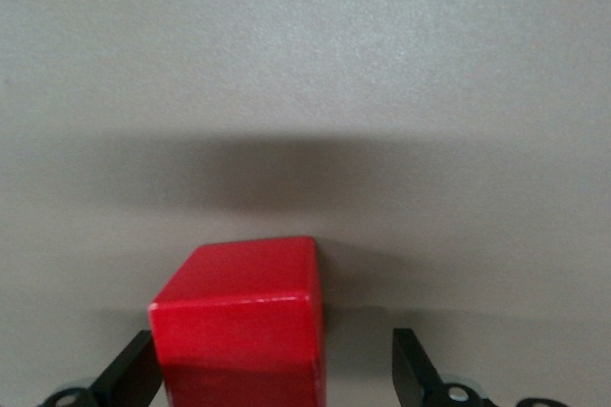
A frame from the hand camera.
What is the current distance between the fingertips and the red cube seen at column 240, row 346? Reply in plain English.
I'd put it at 5.0 cm.
